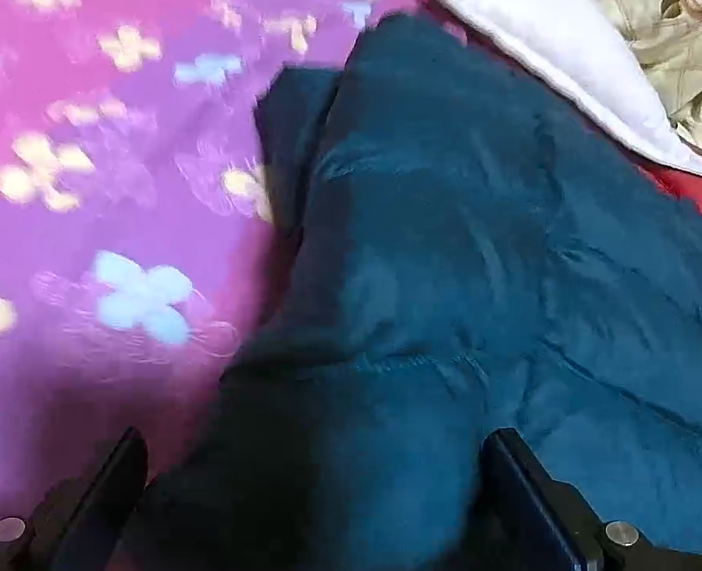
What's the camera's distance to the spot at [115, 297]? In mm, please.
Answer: 146mm.
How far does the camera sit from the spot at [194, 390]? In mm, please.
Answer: 143mm.
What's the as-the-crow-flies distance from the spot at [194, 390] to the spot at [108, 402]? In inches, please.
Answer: 1.1in.
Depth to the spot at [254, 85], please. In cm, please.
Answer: 23.1cm.
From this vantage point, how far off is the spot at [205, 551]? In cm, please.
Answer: 9.1cm.
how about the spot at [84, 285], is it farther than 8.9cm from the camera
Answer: Yes.
